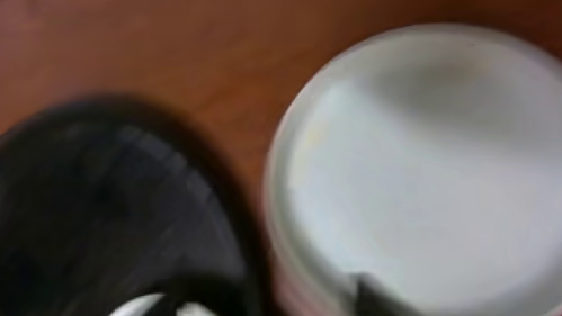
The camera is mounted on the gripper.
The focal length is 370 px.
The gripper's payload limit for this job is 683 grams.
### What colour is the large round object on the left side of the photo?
The large round object on the left is black.

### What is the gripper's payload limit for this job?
683 grams

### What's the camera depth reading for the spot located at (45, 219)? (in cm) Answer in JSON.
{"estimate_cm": 33}

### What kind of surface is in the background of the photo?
A reddish-brown, wood-like surface

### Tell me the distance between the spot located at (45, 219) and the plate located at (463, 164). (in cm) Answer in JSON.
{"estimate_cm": 35}

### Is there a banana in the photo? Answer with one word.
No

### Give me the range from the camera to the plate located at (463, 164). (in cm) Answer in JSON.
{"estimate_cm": 23}

